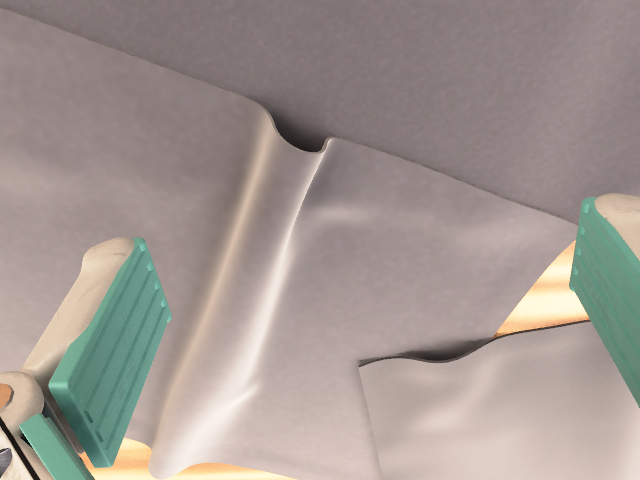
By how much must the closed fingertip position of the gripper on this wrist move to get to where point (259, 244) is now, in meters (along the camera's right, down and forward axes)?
(-0.030, -0.003, 0.061)

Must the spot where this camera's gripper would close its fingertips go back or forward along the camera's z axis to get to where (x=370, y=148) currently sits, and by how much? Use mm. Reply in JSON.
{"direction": "forward", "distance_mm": 63}

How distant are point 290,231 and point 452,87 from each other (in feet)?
0.236

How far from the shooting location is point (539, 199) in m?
0.211

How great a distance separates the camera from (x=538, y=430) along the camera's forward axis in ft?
0.938

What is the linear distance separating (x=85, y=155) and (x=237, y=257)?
0.064m

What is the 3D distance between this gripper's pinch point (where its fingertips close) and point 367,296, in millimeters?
107

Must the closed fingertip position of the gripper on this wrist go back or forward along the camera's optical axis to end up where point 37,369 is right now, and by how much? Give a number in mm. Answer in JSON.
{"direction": "back", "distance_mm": 35}

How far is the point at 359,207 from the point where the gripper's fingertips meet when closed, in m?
0.078

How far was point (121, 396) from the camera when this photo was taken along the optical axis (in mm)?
115

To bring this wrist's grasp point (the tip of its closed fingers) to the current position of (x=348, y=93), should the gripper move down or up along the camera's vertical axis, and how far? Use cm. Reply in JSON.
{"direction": "up", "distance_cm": 5.2}

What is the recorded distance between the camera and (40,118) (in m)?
0.197

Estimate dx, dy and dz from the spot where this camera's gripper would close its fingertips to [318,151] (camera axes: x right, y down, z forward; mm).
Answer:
(-10, -35, 64)

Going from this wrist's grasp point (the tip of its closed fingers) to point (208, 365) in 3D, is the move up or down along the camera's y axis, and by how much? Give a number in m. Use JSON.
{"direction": "down", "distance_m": 0.046}

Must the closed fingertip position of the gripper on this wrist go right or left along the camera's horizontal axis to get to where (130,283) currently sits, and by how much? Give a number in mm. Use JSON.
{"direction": "left", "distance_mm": 49}

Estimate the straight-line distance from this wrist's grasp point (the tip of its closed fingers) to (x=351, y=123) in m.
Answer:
0.074

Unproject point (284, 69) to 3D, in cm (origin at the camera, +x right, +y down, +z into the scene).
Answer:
(-1.1, -5.5, 18.7)

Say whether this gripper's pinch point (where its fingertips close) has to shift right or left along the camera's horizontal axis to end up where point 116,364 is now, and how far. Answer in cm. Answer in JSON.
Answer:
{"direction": "left", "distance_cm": 4.9}

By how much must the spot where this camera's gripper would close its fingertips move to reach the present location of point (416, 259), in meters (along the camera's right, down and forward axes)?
(0.029, 0.003, 0.093)

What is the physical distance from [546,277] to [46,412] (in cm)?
19.3
